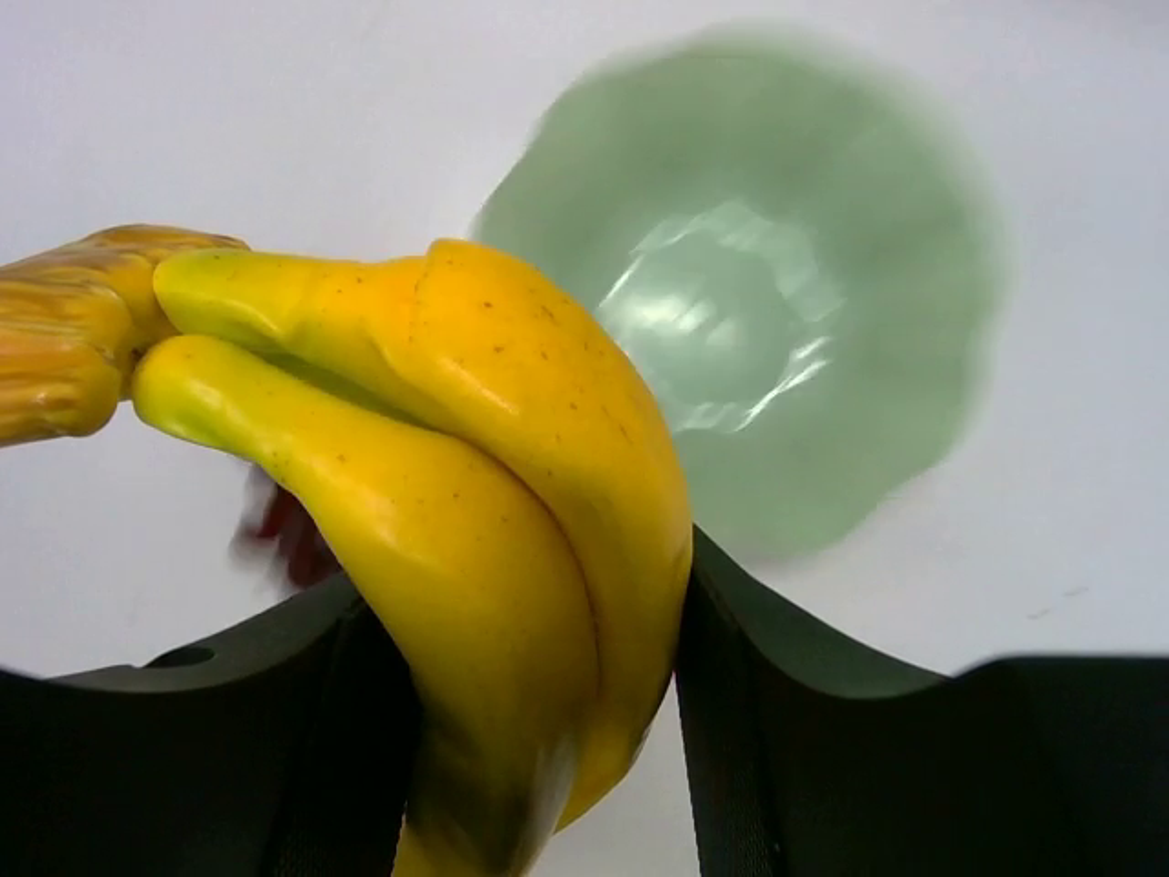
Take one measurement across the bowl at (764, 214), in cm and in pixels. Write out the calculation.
Real size ≈ 26.7 cm
Edges: (617, 59), (933, 464)
Size in pixels = √((933 - 617)² + (464 - 59)²) = 514 px
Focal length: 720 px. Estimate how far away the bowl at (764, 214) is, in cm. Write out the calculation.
Distance = focal length × real size / size in pixels = 720 × 26.7 / 514 = 37.4 cm
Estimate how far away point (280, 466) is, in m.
0.088
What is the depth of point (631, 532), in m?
0.098
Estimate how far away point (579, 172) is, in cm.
32.8
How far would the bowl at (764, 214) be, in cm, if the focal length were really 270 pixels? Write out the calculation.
Distance = focal length × real size / size in pixels = 270 × 26.7 / 514 = 14.0 cm
